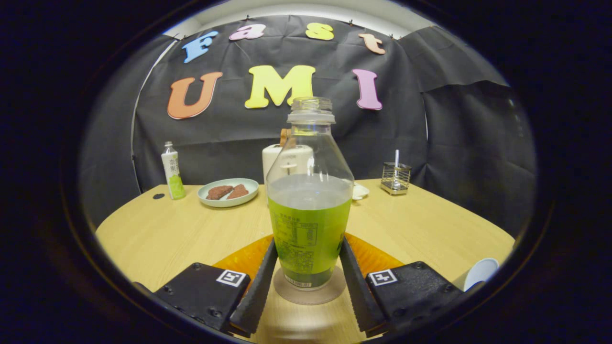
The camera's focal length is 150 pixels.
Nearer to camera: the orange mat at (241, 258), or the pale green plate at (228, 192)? The orange mat
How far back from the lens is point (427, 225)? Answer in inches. 9 inches
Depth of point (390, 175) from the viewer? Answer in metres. 0.46 metres
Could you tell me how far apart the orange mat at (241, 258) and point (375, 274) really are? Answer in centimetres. 9 centimetres
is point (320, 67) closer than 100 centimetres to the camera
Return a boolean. True
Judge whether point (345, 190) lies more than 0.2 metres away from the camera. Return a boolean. False
